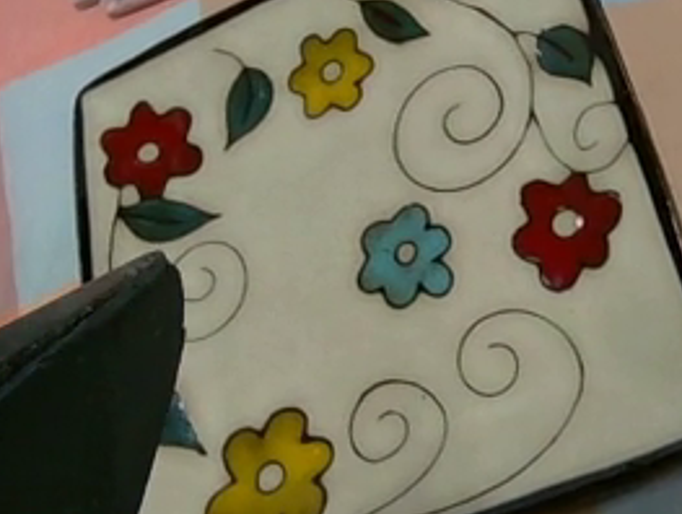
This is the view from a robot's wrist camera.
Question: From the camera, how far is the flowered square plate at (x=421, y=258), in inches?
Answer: ~14 in

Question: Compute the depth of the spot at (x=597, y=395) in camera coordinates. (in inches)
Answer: ~12 in

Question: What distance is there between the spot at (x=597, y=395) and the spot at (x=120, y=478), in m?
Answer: ~0.20 m

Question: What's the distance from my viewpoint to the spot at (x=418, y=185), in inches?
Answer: ~14 in

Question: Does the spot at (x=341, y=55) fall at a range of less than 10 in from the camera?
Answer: No

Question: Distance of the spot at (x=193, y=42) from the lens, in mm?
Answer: ~407 mm

